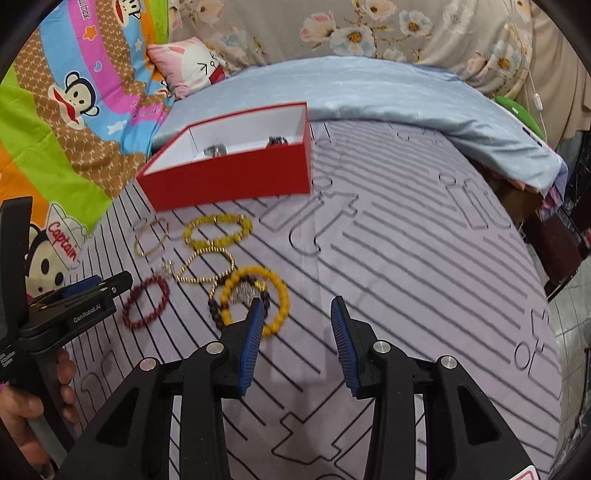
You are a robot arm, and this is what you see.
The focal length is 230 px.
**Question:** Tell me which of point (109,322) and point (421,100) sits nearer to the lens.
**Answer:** point (109,322)

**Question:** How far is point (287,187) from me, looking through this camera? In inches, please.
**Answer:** 10.0

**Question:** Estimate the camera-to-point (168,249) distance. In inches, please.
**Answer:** 9.4

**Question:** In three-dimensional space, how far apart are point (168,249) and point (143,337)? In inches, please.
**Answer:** 4.3

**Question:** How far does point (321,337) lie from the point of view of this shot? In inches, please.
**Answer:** 6.3

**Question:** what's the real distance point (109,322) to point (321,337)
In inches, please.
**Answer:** 9.1

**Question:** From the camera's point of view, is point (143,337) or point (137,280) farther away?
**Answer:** point (137,280)

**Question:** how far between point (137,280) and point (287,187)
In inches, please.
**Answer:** 8.2

